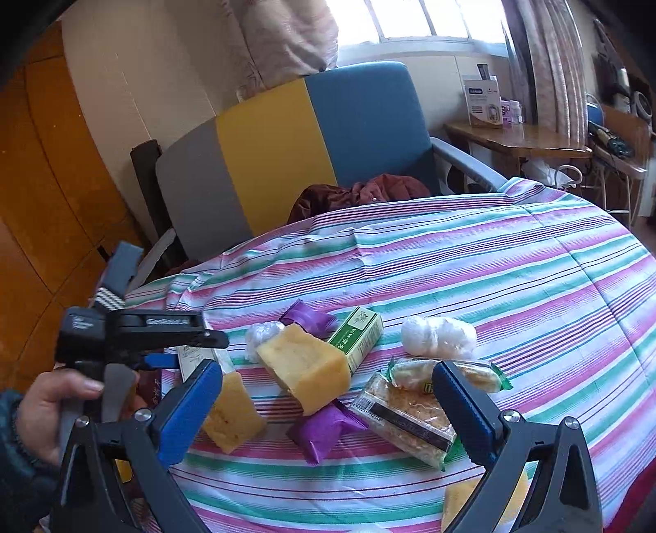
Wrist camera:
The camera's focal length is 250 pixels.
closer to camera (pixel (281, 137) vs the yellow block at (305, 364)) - The yellow block at (305, 364).
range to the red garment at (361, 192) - 53 cm.
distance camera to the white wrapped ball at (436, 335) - 21 cm.
